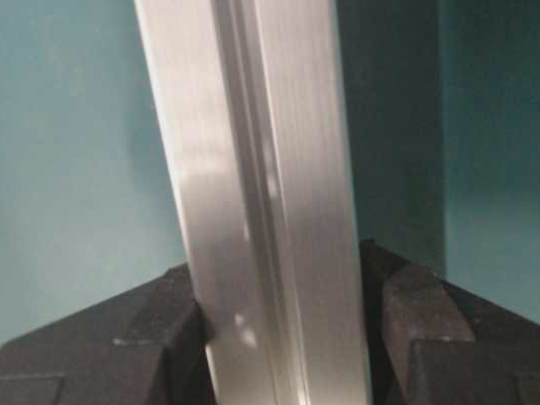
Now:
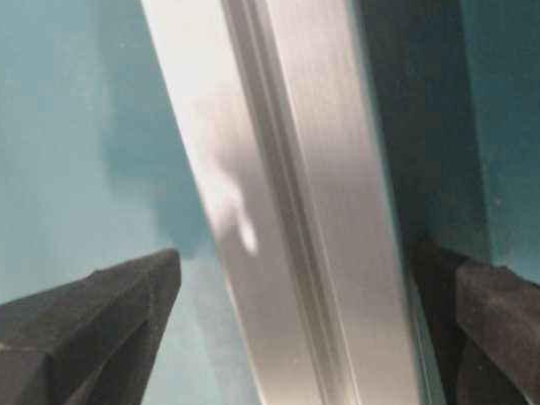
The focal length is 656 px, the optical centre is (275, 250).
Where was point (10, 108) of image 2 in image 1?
out of view
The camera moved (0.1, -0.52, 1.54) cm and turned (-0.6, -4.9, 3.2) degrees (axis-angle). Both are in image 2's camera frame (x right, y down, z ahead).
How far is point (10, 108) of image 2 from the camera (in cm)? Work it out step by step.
Match in image 1: out of view, so can't triangulate
Estimated depth ≈ 15.9 cm
